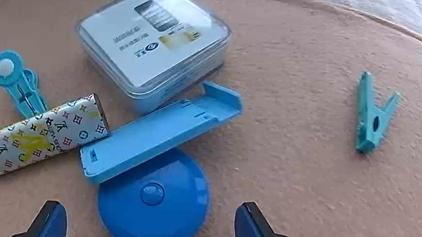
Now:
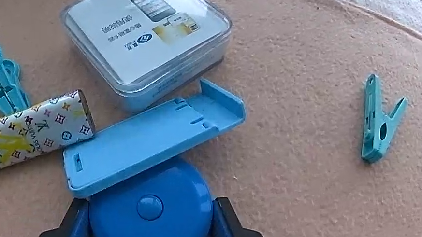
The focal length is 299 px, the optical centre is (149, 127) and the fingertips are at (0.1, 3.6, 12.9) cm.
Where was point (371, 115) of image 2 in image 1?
[363, 110]
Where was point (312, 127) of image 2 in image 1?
[307, 122]
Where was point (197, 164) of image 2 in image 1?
[202, 158]
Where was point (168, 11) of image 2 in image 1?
[172, 22]
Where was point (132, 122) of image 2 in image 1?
[142, 121]
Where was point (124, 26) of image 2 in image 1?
[133, 36]
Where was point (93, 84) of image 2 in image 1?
[106, 89]
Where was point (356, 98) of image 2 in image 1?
[349, 95]
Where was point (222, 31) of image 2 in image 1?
[221, 37]
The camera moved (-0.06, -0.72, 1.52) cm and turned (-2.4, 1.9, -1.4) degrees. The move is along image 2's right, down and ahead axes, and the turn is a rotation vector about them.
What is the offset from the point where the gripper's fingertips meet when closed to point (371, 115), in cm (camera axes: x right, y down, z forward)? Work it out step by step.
Match in image 1: (363, 110)
Lens distortion: too large to triangulate
Depth by eye ~ 13.3 cm
Right of the camera ~ 12.4 cm
Down from the camera ~ -0.6 cm
From the fingertips = (right, down, depth) - fingertips = (12.4, -0.6, 13.3) - (0.1, 3.6, 12.9) = (12.3, -4.2, 0.4) cm
Between the fingers? no
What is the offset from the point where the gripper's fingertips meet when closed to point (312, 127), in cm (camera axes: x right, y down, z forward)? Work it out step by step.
Match in image 1: (307, 122)
Lens distortion: noticeable, but triangulation still works here
With the camera's turn undone = (307, 122) rotated by (2.4, -1.9, 1.4) degrees = (295, 113)
Disparity in x = 295 - 312 = -17 px
Pixels from centre = 295 - 149 = 146 px
Depth = (focal length * move right - pixels from centre * move ahead) / disparity = (299 * (-0.06) - 146 * 1.52) / (-17) = (-17.94 - 221.92) / (-17) = -239.86 / (-17) = 14.1 cm
Right of the camera ~ 8.6 cm
Down from the camera ~ 0.0 cm
From the fingertips = (right, down, depth) - fingertips = (8.6, 0.0, 14.1) - (0.1, 3.6, 12.9) = (8.5, -3.6, 1.2) cm
Between the fingers? no
